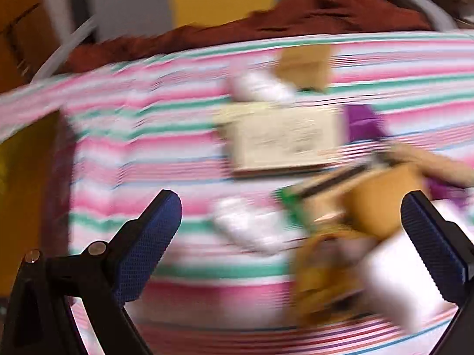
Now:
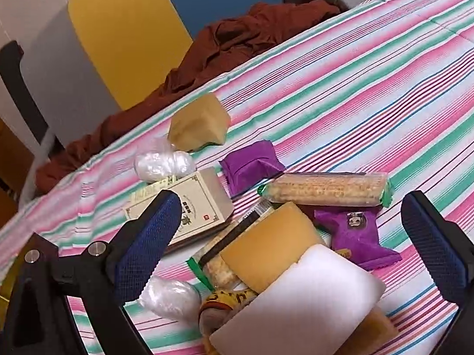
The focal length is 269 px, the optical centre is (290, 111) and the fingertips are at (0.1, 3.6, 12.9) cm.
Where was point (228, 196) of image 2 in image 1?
[335, 141]
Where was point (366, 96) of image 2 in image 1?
[455, 107]
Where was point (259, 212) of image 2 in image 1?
[374, 165]
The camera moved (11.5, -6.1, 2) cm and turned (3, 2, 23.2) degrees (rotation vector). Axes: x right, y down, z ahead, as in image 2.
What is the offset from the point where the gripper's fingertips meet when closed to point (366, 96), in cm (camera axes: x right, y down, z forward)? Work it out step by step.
Match in image 1: (455, 107)
Lens distortion: too large to triangulate
Estimated depth ≈ 32.3 cm
Right of the camera ≈ 9.4 cm
Down from the camera ≈ -1.9 cm
From the fingertips = (right, down, depth) − fingertips = (9.4, -1.9, 32.3) − (0.1, 3.6, 12.9) = (9.3, -5.5, 19.4) cm
If I closed now, would that point be between the fingertips? no
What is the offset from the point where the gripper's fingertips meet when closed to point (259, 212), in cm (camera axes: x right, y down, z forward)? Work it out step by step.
Match in image 1: (374, 165)
Lens distortion: small
With the camera's turn undone = (374, 165) rotated by (-3, -2, -23.2) degrees = (382, 143)
Disparity in x = 382 − 259 = 123 px
Pixels from centre = 382 − 290 = 92 px
Depth = (focal length × move right − pixels from centre × move ahead) ÷ disparity = (269 × 11.5 − 92 × 2) ÷ 123 = (3093.5 − 184) ÷ 123 = 2909.5 ÷ 123 = 23.7 cm
Right of the camera ≈ -2.9 cm
Down from the camera ≈ 9.5 cm
From the fingertips = (right, down, depth) − fingertips = (-2.9, 9.5, 23.7) − (0.1, 3.6, 12.9) = (-3.0, 5.9, 10.8) cm
If I closed now, would that point be between the fingertips? no
